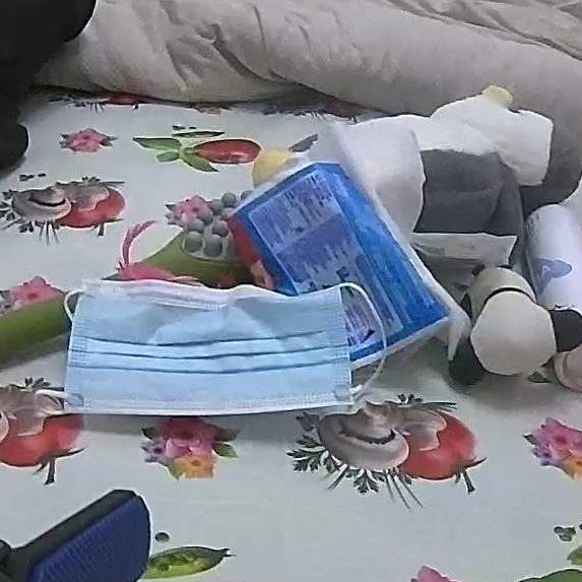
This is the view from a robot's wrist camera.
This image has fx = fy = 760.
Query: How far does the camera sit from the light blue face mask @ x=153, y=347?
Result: 0.470m
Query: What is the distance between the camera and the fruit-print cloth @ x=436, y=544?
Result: 0.434m
